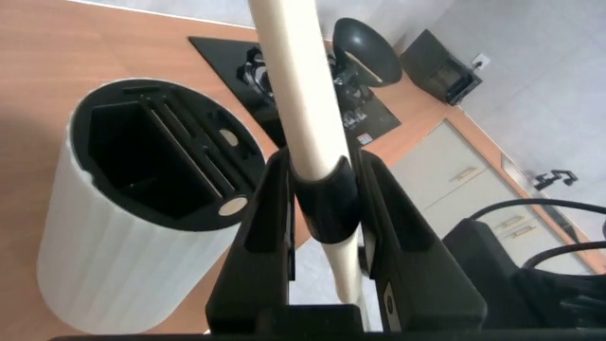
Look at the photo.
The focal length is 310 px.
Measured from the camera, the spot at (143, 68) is 0.54 m away.
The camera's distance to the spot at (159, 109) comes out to 0.22 m.
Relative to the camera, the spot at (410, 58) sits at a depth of 1.53 m.
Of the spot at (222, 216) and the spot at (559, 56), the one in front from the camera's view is the spot at (222, 216).
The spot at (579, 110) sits 1.42 m from the camera.
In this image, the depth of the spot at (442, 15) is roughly 1.61 m.
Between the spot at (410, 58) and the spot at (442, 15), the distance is 0.34 m.
